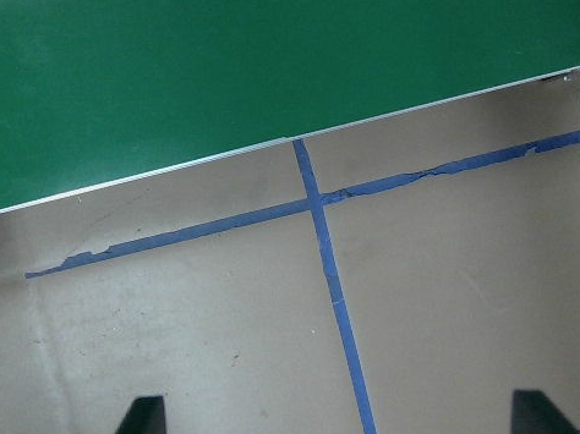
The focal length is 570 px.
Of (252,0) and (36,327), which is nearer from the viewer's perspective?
(252,0)

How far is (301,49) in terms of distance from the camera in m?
0.386

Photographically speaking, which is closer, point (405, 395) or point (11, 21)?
point (11, 21)

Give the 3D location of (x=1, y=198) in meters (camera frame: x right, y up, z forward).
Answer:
(-0.204, 0.013, 0.402)

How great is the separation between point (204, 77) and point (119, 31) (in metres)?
0.068

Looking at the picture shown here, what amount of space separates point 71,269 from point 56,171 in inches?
4.51

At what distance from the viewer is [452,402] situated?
0.480 meters

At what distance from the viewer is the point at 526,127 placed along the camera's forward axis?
45.9 centimetres

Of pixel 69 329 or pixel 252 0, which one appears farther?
pixel 69 329

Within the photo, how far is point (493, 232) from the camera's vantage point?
1.532 ft

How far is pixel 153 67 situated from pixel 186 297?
0.194 meters

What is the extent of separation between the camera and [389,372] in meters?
0.479

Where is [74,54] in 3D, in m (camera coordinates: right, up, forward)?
(-0.151, 0.114, 0.393)

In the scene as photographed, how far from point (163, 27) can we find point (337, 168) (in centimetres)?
17.4

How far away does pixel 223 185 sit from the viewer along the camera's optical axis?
47.2 cm

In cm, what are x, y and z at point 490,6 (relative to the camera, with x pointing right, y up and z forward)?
(13.6, 14.3, 37.9)

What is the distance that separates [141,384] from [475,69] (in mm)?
367

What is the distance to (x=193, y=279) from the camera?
1.571 feet

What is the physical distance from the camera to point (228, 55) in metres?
0.389

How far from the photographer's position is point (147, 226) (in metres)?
0.477

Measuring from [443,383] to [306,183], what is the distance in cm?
20.3
